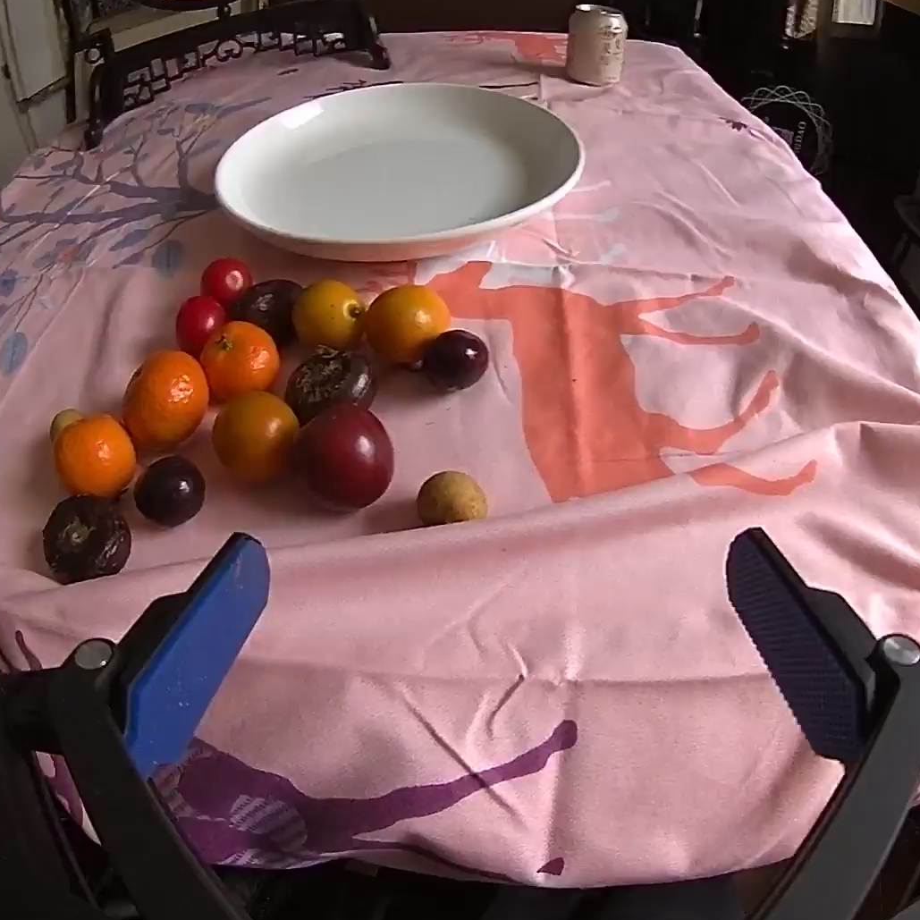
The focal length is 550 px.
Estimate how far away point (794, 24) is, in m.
1.946
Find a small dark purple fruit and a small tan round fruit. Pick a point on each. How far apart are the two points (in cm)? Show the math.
Small dark purple fruit: at (455, 362), depth ≈ 23.2 cm
Small tan round fruit: at (451, 495), depth ≈ 19.3 cm
Gap across the image ≈ 4.9 cm
Depth gap = 23.2 - 19.3 = 3.9 cm
Total distance = sqrt(gap across the image^2 + depth gap^2) = sqrt(4.9^2 + 3.9^2) = 6.3 cm
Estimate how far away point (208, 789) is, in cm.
12.0
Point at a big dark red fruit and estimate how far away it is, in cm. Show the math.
Location: (341, 451)
Opposite edges: (322, 411), (369, 504)
Span in the image = sqrt((369 - 322)^2 + (504 - 411)^2) = 104 px
Real span ≈ 3.8 cm
Distance from the camera = focal length * real span / span in the image = 550 * 3.8 / 104 = 20.1 cm
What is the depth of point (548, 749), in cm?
14.1
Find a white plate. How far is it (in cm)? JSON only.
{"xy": [375, 173], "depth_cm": 37.3}
